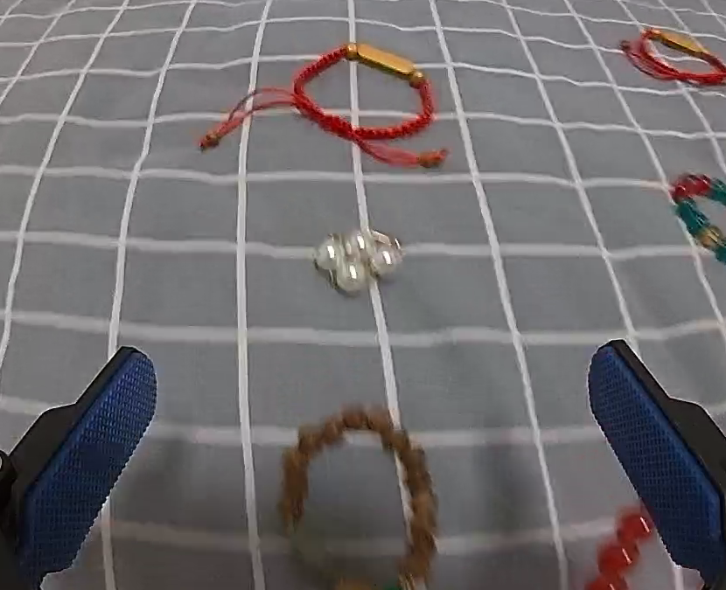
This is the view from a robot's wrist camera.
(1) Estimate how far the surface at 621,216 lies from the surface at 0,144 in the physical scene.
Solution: About 30.1 cm
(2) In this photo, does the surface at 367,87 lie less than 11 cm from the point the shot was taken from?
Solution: Nope
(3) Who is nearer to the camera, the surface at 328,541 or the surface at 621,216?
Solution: The surface at 328,541
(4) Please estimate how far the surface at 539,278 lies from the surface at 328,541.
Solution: About 12.3 cm
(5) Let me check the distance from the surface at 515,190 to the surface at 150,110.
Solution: About 17.5 cm
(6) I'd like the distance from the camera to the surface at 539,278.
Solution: About 20.1 cm
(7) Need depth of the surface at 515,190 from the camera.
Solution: About 21.9 cm
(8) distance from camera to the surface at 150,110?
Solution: About 23.5 cm
